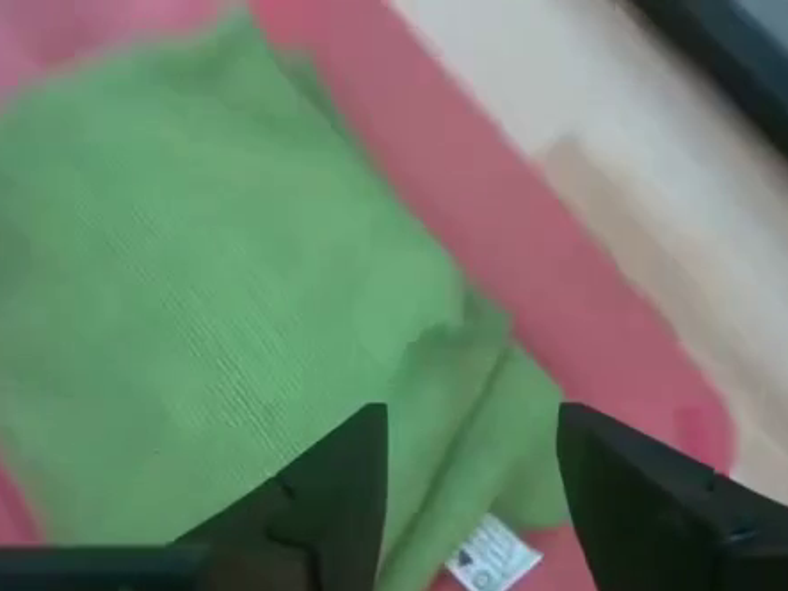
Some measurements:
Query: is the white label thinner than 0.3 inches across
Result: no
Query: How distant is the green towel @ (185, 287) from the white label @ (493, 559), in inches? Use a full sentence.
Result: The distance separating the white label @ (493, 559) and the green towel @ (185, 287) is roughly 5.1 inches.
